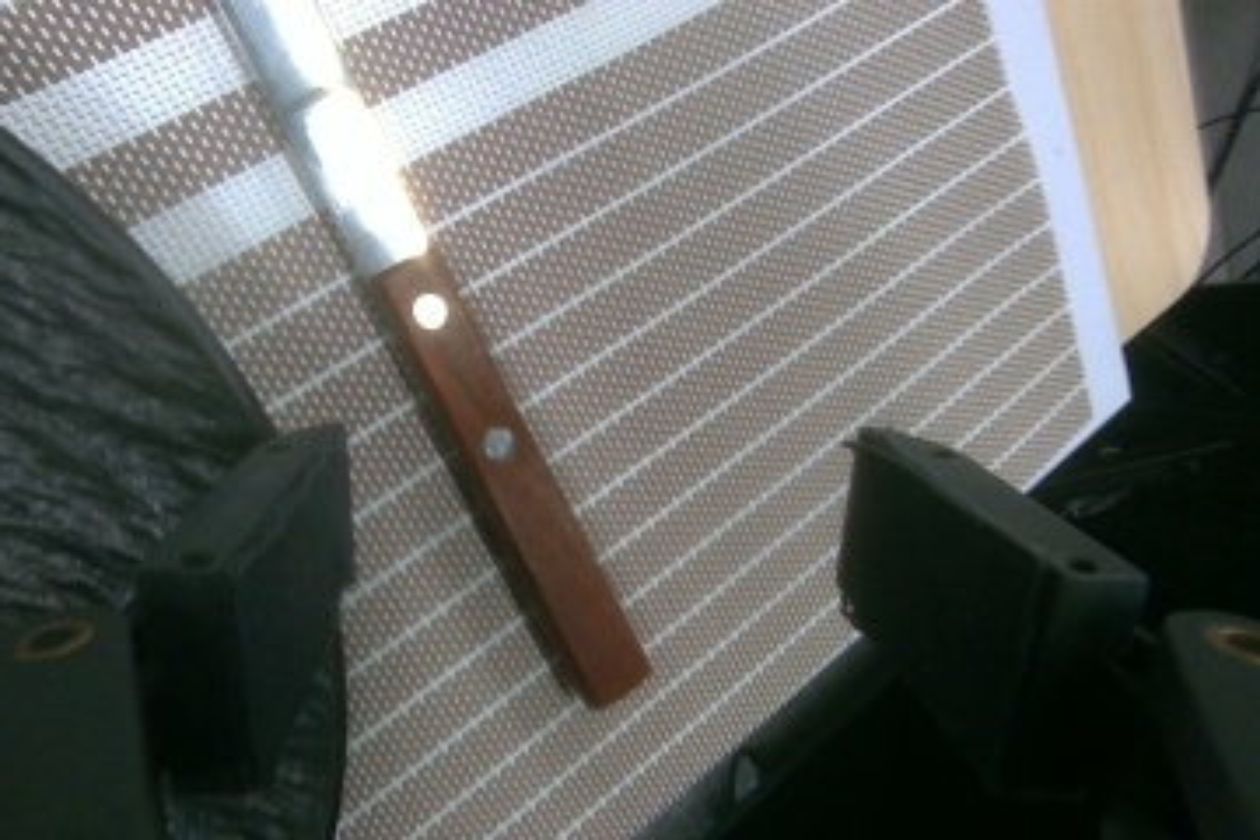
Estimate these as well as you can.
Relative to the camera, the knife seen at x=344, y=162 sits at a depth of 13 centimeters.
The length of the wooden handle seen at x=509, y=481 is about 10 centimeters.
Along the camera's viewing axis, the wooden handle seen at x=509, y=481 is 14 centimeters out.
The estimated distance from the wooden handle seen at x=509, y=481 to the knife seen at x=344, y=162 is 6 centimeters.
